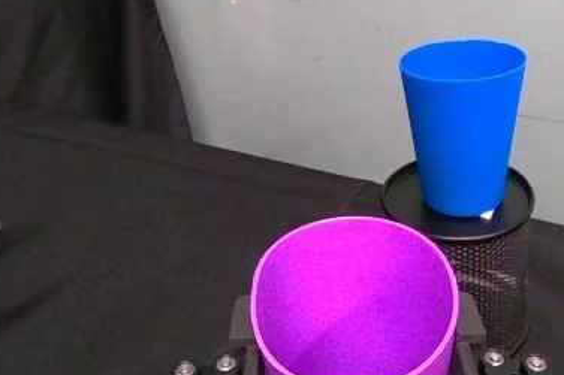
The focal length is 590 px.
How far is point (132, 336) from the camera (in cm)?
39.6
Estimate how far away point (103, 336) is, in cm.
39.9
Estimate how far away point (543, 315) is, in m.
0.370
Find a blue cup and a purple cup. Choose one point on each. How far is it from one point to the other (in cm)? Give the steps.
Blue cup: at (460, 82), depth ≈ 27.3 cm
Purple cup: at (353, 302), depth ≈ 17.5 cm
Difference in the image plane ≈ 9.2 cm
Depth difference = 27.3 - 17.5 = 9.8 cm
Distance = sqrt(difference in the image plane^2 + depth difference^2) = sqrt(9.2^2 + 9.8^2) = 13.4 cm
